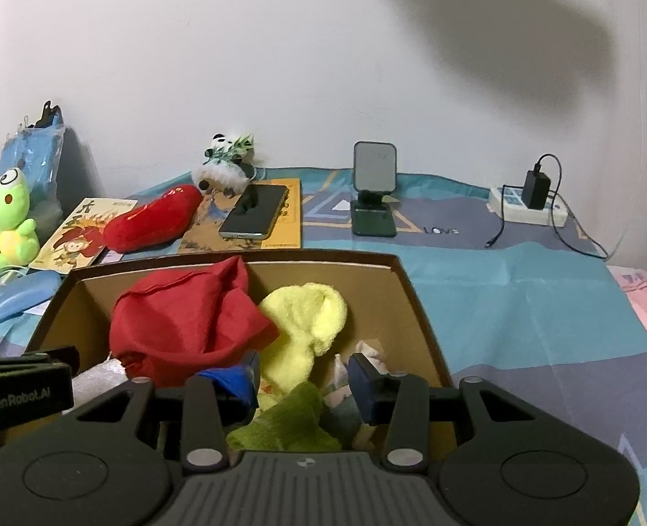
1. How far do you reckon the spot at pixel (286, 287) is from the spot at pixel (270, 448)? In inches, please. Format: JSON
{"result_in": 5.8}
2. Tell me the distance between the camera and the spot at pixel (358, 280). In inches, please. Format: JSON
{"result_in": 12.4}
3. The spot at pixel (286, 287) and the spot at pixel (154, 173): which is further from the camera? Format: JSON
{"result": "spot at pixel (154, 173)"}
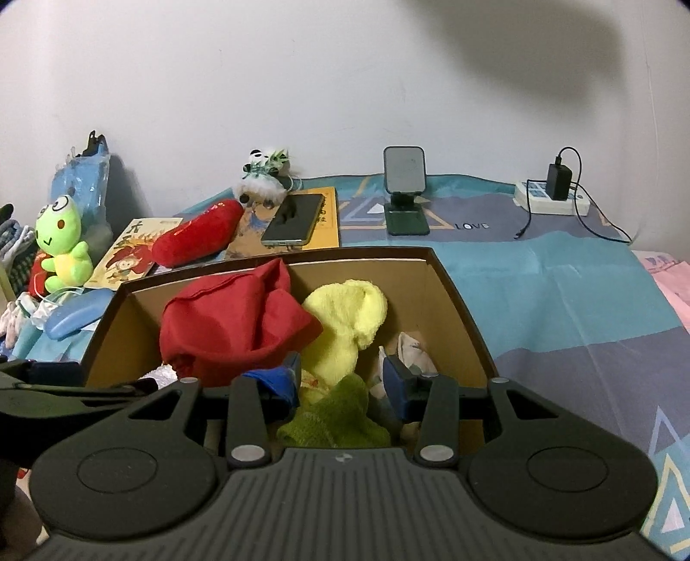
4. How far do you reckon the spot at pixel (139, 404) is from the spot at pixel (190, 257)? In inches, please. Format: JSON
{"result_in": 18.4}
5. Tell me the distance between the camera and the spot at pixel (484, 317). In inches, please. Format: JSON
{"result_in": 14.2}
6. The spot at pixel (187, 421) and the spot at pixel (190, 257): which is further from the camera? Format: JSON
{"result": "spot at pixel (190, 257)"}
